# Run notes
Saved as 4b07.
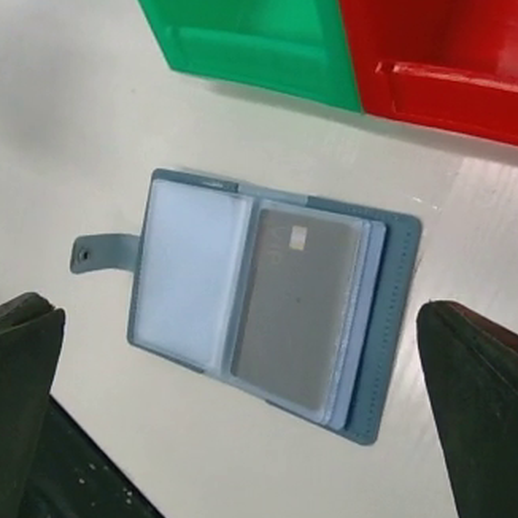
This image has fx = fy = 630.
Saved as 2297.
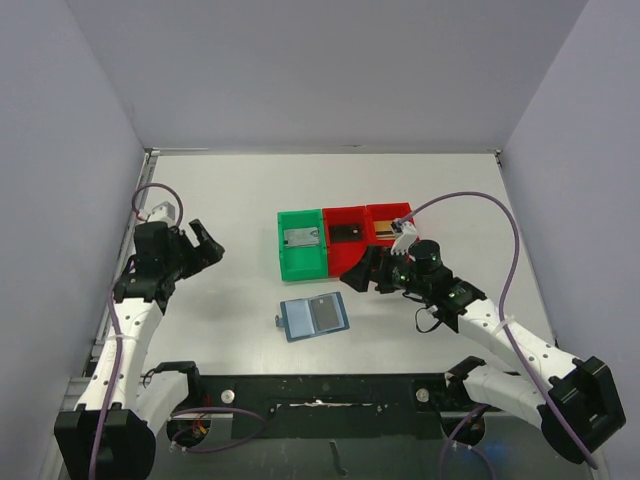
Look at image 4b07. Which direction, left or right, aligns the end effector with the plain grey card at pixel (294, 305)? right
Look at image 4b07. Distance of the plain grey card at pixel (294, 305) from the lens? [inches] 11.5 inches
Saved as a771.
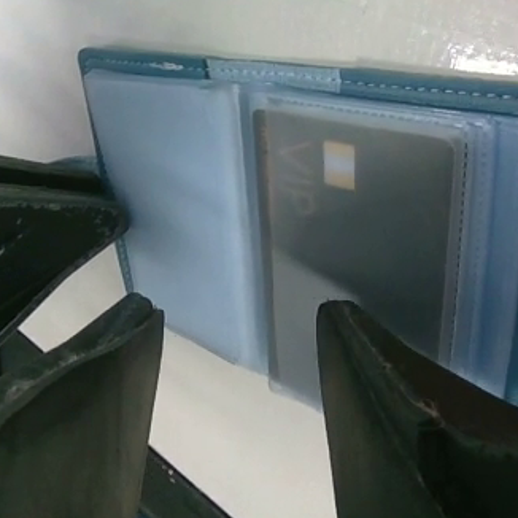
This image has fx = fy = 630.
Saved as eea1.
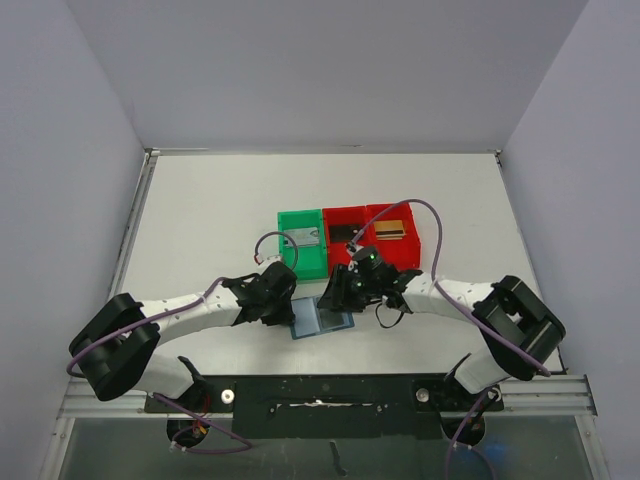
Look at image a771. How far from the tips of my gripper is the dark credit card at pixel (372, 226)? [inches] 1.5 inches
